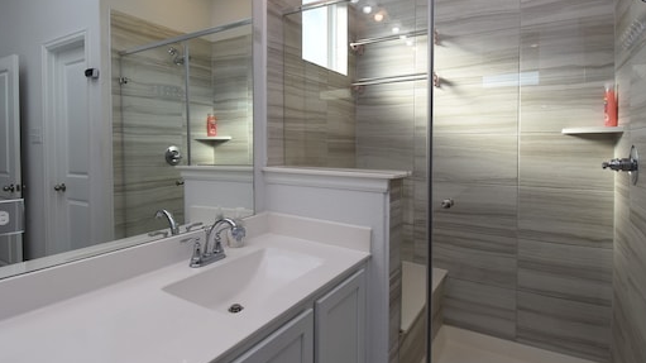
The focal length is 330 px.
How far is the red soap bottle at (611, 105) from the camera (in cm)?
178.6
